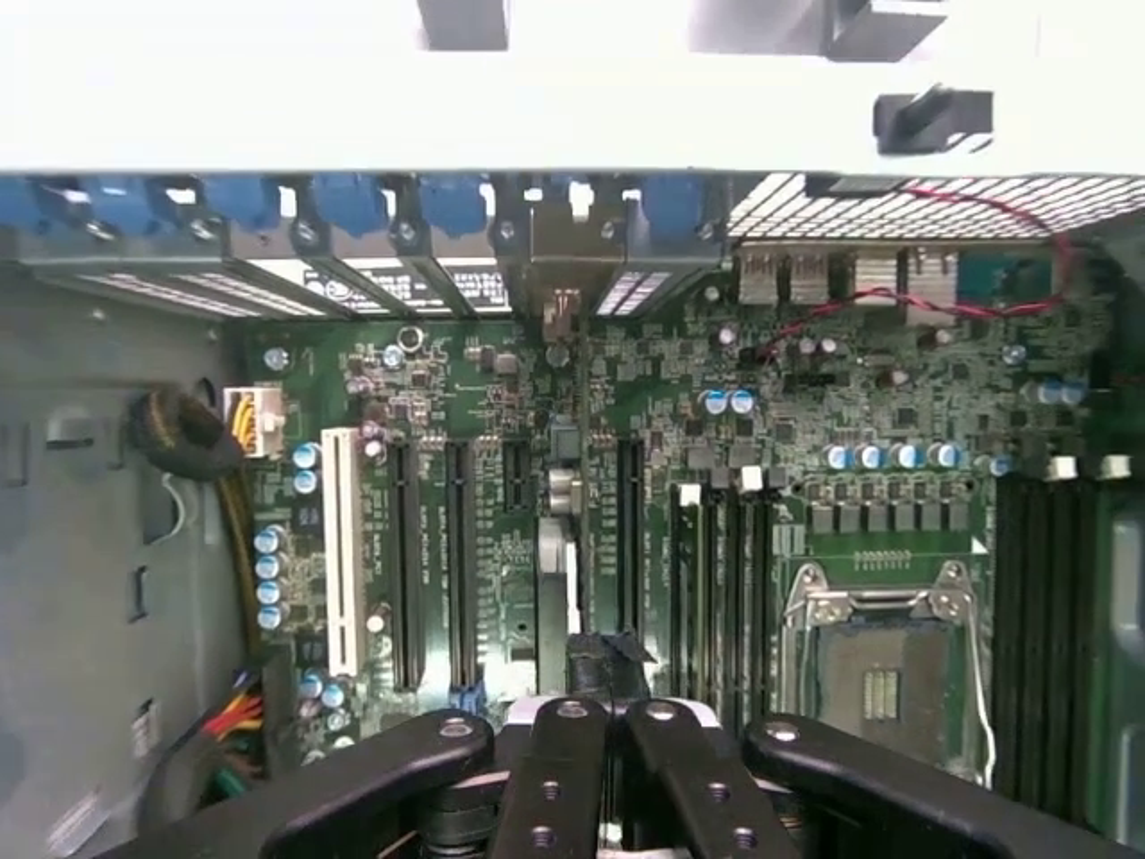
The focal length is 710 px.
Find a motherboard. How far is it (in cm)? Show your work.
Position in the image: (483, 491)
Edges: (255, 514), (998, 529)
Apparent span = √((998 − 255)² + (529 − 514)²) = 743 px
True span ≈ 27.5 cm
Distance from the camera = focal length × true span / apparent span = 710 × 27.5 / 743 = 26.3 cm
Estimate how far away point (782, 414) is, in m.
0.26
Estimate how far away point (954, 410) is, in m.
0.26
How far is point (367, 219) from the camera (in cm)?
13.4
